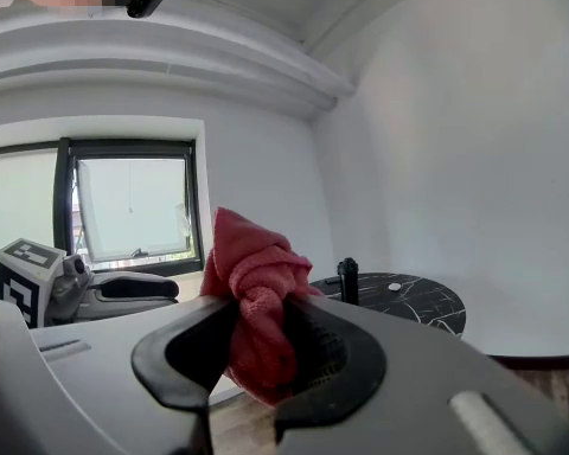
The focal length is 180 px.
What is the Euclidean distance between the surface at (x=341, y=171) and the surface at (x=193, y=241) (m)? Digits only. 1.282
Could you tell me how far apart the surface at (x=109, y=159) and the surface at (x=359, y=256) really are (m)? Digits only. 2.067
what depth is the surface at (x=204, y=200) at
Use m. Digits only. 1.013
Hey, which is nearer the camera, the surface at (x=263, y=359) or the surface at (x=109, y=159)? surface at (x=263, y=359)
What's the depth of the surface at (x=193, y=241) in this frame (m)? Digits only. 1.188
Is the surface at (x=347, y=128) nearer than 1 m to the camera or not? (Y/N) N
